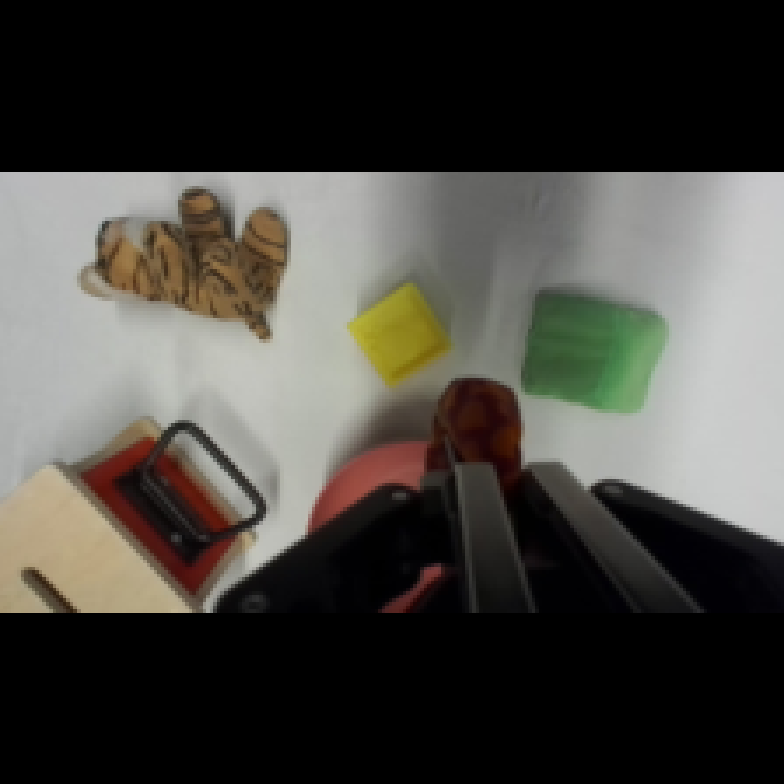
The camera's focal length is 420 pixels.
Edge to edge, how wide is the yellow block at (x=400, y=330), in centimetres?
~5.4 cm
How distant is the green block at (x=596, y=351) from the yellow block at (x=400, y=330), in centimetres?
~14.0 cm
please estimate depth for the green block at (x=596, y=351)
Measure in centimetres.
~30.0 cm
